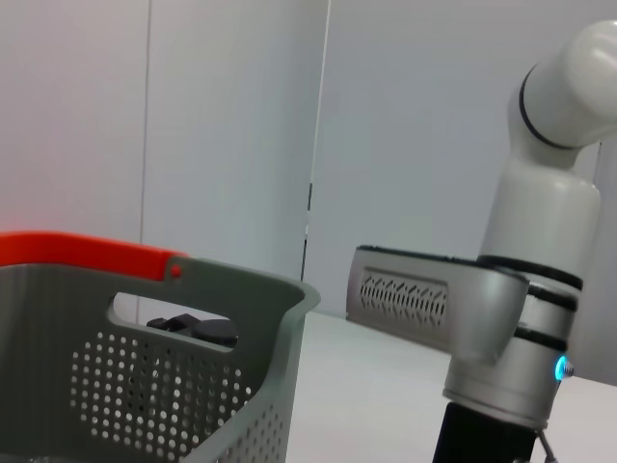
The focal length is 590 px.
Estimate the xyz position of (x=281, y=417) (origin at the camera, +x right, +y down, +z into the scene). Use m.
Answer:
(-0.012, 0.106, 0.343)

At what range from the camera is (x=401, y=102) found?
0.83 m

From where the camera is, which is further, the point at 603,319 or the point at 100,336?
the point at 603,319

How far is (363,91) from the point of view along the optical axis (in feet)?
2.77

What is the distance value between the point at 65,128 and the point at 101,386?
0.674 ft

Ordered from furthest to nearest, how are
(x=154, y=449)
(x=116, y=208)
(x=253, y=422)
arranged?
(x=116, y=208) > (x=154, y=449) > (x=253, y=422)

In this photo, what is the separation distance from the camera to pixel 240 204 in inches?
28.72

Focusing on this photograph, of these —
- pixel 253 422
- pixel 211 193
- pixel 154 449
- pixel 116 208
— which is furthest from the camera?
pixel 211 193

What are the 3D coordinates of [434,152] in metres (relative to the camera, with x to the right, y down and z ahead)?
(0.185, -0.115, 0.822)

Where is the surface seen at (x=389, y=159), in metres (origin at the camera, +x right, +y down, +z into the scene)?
(0.127, -0.109, 0.846)

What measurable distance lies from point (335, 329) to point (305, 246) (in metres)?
0.14

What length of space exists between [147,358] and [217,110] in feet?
1.04

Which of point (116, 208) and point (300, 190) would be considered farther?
point (300, 190)

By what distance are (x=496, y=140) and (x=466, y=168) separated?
0.05m

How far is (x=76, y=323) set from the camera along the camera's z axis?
45.3 centimetres

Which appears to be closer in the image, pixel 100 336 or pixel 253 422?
pixel 253 422

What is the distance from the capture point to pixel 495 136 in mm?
789

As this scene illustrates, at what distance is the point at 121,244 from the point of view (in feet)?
1.44

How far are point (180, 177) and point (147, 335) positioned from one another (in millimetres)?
223

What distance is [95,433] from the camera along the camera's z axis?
46.1cm

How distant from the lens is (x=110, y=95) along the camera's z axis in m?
0.51

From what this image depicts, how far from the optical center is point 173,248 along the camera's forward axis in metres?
0.62

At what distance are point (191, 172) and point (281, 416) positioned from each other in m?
0.35
